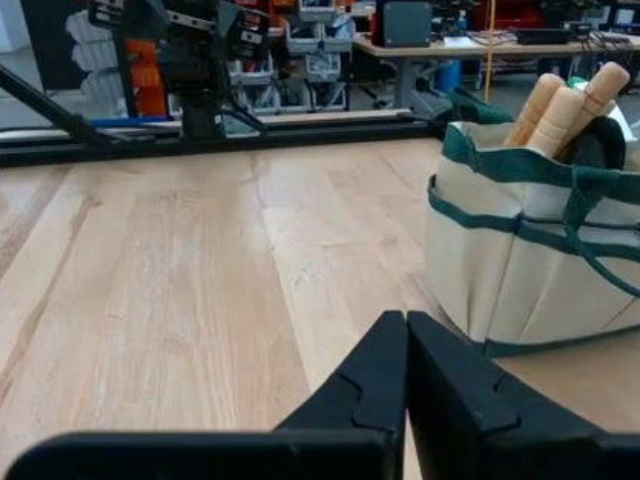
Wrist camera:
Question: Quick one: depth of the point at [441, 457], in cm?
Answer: approx. 7.1 cm

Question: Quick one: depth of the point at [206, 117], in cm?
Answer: approx. 72.2 cm

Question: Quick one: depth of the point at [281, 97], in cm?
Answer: approx. 241.5 cm

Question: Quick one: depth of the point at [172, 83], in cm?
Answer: approx. 68.4 cm

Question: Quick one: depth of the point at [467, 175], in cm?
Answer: approx. 31.1 cm

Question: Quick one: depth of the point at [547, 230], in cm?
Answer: approx. 28.5 cm

